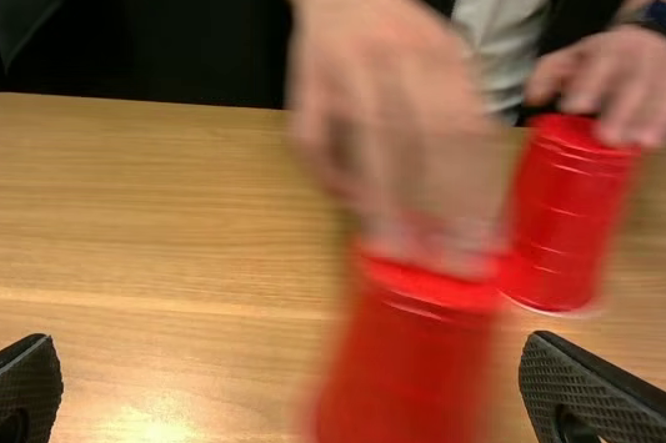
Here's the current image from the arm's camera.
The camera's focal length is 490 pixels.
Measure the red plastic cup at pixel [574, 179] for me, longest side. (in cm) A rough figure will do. 13 centimetres.
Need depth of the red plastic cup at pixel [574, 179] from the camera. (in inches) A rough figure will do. 12 inches.
